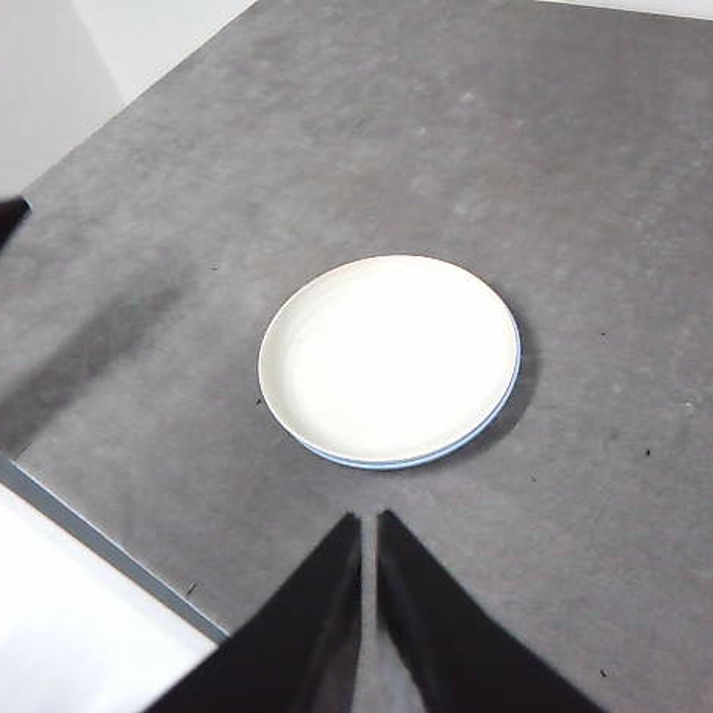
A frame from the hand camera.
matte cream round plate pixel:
(388, 360)
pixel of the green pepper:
not in frame
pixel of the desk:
(662, 232)
